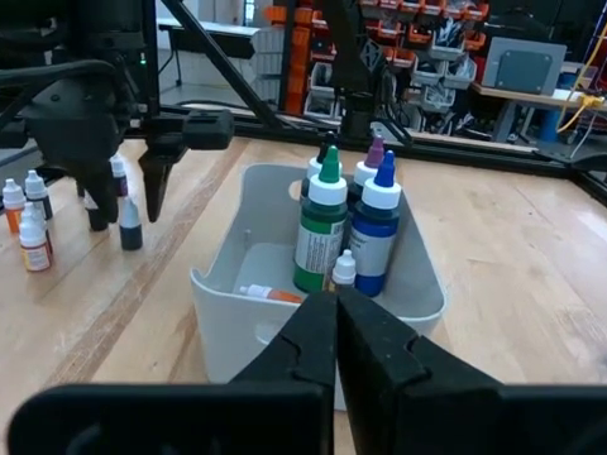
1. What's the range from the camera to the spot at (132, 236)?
362 millimetres.
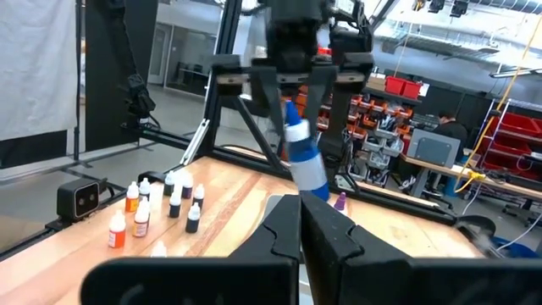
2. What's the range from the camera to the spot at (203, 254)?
388 millimetres.
